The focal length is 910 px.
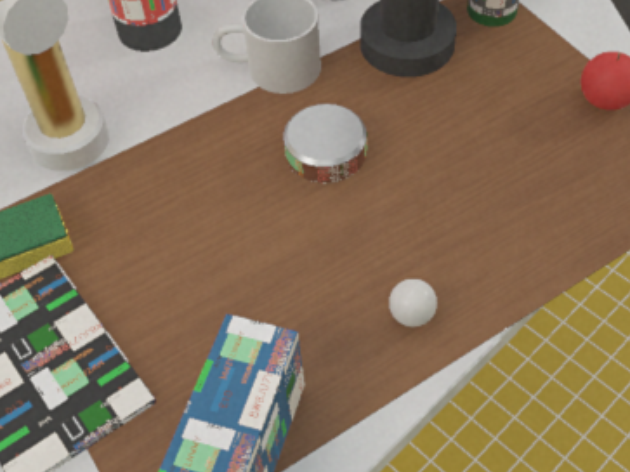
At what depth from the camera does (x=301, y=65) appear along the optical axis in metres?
0.982

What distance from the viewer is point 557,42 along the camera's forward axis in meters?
1.038

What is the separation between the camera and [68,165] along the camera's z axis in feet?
3.107

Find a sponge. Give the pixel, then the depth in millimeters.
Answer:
(18,238), 868 millimeters

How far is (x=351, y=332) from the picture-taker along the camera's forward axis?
32.52 inches

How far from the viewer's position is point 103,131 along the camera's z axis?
95.5 cm

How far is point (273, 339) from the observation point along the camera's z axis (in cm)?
71.7

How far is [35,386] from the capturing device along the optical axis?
31.47 inches

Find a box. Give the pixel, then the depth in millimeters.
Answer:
[229,438], 670 millimeters
